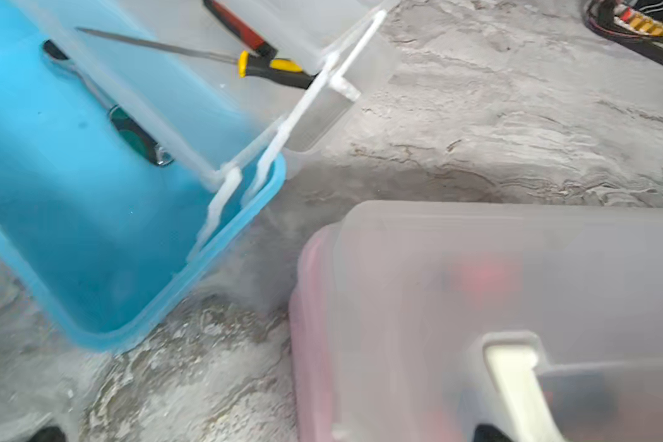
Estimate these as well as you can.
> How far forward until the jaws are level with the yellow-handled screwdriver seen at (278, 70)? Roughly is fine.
24 cm
